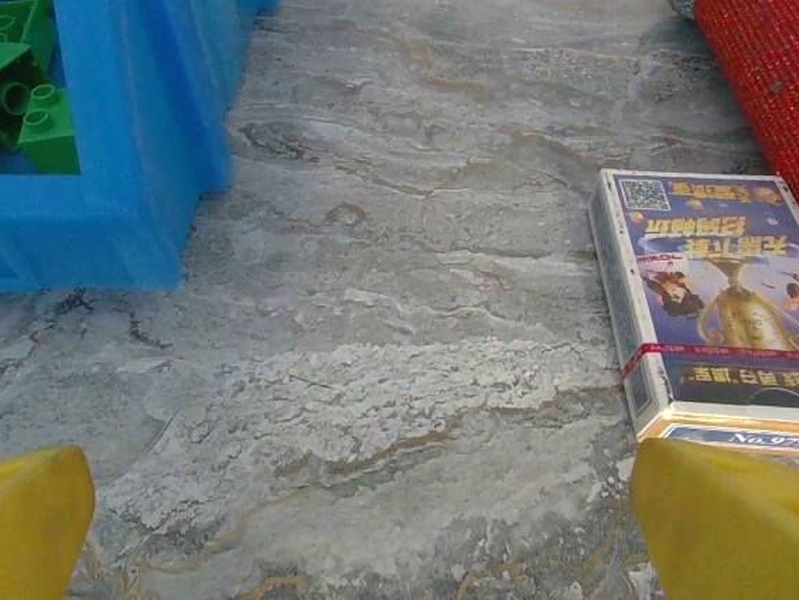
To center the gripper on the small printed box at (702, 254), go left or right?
Right.
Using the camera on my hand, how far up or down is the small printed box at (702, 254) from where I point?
4mm up.
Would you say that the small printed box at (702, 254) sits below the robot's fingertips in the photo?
No.
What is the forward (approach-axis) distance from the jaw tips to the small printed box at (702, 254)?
80mm.
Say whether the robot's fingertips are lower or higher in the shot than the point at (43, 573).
Higher.
